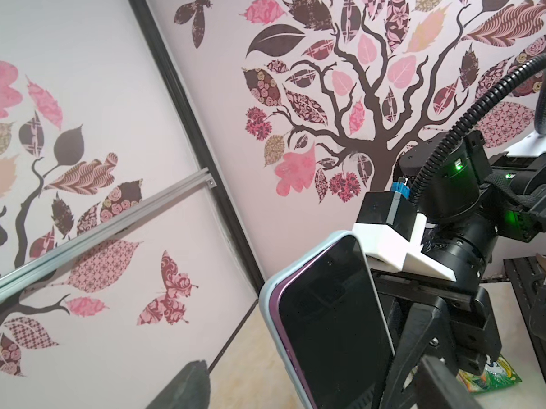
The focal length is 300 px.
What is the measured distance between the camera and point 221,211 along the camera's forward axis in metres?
1.003

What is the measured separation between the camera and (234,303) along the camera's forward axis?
3.202 ft

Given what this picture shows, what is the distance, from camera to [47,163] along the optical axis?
64.0 cm

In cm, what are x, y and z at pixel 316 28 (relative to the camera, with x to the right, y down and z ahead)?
(10.5, -37.8, 68.7)

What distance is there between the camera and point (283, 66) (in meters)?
0.755

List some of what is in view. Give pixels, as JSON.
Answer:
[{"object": "crumpled green snack packet", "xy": [489, 374]}]

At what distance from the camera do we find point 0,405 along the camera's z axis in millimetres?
537

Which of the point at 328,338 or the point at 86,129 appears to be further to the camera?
the point at 86,129

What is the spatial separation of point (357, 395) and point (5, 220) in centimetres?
64.2

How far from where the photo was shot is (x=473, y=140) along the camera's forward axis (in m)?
0.238

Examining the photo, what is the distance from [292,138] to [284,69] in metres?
0.162

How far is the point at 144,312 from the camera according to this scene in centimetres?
75.6

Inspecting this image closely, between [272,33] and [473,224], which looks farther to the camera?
[272,33]

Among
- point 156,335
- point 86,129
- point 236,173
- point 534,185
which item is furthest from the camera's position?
point 236,173

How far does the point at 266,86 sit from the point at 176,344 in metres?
0.659

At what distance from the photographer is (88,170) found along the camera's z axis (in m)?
0.700

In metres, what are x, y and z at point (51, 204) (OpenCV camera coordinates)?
(-0.415, 0.000, 0.634)

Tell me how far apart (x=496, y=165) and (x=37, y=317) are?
2.478 ft
